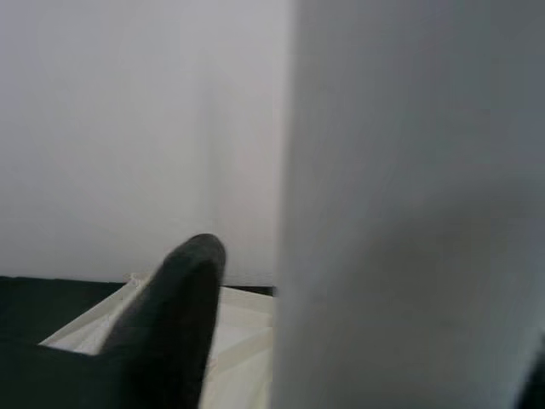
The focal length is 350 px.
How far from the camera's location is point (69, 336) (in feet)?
1.691

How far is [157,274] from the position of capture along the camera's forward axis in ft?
0.311

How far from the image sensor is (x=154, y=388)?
0.070m

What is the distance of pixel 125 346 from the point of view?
7.1cm

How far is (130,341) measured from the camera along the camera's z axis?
0.237 feet

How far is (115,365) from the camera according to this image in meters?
0.063

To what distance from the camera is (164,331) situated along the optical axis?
0.080 m

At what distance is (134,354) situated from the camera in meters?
0.069
